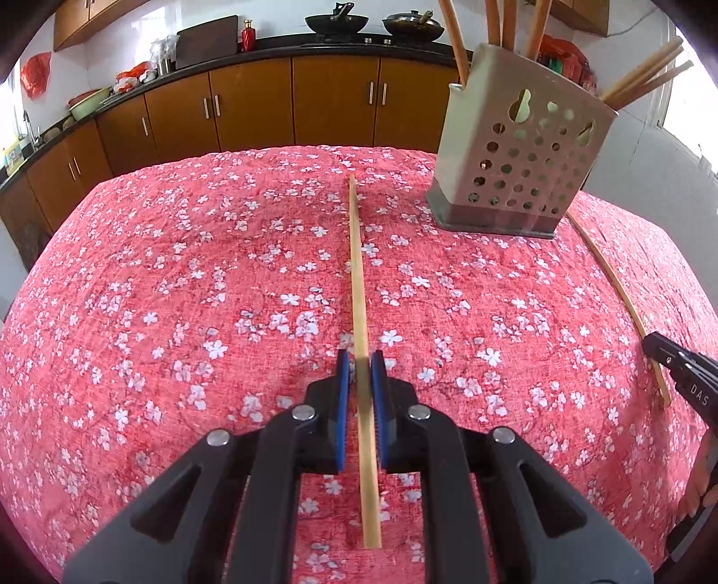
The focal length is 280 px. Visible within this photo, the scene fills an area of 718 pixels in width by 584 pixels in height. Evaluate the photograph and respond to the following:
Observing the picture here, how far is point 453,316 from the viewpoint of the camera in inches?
5.66

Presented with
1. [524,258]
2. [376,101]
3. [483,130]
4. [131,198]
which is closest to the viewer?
[483,130]

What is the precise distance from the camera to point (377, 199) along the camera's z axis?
21.1 cm

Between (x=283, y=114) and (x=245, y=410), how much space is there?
1227 millimetres

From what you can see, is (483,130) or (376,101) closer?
(483,130)

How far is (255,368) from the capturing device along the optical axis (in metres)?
0.118

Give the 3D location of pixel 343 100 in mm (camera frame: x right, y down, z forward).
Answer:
(-60, -814, 960)

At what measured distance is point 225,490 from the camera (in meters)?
0.048

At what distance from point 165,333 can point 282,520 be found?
127 millimetres

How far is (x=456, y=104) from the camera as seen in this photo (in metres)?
0.141

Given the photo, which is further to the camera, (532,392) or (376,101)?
(376,101)

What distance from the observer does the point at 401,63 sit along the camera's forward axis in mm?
833

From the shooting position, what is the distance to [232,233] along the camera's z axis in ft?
0.579

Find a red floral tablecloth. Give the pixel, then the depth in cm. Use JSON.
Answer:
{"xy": [179, 288], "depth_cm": 14.3}

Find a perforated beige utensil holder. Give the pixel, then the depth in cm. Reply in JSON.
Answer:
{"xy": [515, 170], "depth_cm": 15.3}

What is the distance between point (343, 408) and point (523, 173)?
185 millimetres

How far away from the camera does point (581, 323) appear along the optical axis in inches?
5.67

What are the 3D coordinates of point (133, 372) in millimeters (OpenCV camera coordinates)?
(-120, 42, 107)

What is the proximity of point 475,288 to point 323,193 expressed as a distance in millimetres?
137
